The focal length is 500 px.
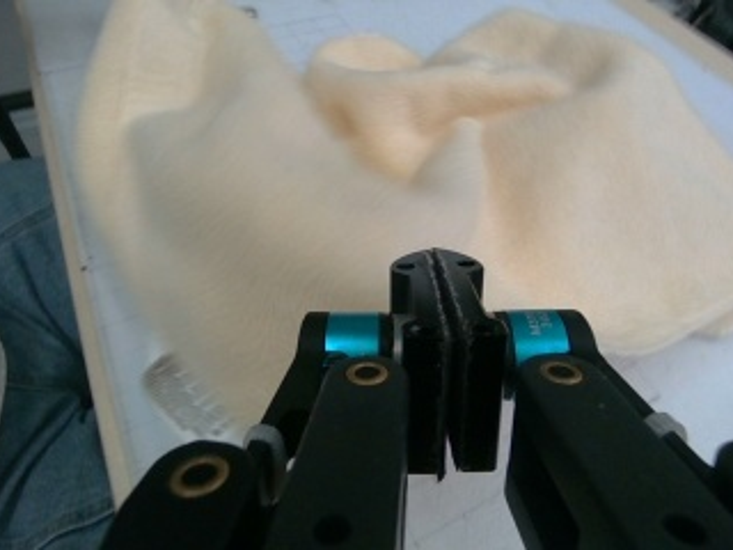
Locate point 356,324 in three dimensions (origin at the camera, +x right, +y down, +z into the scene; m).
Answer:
(-0.002, 0.009, 0.089)

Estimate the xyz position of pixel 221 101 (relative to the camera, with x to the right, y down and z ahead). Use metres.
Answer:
(-0.073, -0.087, 0.250)

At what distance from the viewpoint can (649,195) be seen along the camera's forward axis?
9.80 inches

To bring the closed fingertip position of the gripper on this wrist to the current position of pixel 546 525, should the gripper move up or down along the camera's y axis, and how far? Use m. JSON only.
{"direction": "down", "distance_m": 0.028}

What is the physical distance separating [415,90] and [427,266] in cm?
19.9

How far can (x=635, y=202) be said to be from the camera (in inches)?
9.75

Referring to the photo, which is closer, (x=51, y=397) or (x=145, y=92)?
(x=145, y=92)

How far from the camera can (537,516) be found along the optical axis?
0.069 m

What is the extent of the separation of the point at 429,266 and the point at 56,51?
1.348ft

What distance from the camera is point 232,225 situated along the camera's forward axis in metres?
0.219

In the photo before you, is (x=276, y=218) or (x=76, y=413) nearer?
(x=276, y=218)

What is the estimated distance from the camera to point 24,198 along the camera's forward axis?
392mm

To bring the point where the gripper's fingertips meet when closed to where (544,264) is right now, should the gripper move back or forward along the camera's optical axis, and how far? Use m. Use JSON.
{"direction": "forward", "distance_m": 0.124}

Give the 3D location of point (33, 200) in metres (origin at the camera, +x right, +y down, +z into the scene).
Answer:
(-0.258, -0.058, 0.391)

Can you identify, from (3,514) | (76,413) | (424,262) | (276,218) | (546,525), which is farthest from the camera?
(76,413)

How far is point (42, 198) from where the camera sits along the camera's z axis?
39.3 cm

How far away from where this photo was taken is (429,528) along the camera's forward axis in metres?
0.206

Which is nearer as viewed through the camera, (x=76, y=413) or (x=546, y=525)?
(x=546, y=525)

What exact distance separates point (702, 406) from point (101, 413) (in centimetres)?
28.9

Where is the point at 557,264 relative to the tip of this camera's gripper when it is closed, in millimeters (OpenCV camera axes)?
(80, -11, 124)

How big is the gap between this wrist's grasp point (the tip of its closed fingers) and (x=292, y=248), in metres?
0.112

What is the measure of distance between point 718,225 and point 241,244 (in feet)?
0.774

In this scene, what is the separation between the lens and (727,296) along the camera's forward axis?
23.4 centimetres

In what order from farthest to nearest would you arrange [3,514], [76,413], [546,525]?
[76,413], [3,514], [546,525]

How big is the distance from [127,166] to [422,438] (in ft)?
0.661

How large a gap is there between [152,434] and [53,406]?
0.155 metres

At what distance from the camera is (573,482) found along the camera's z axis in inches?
2.16
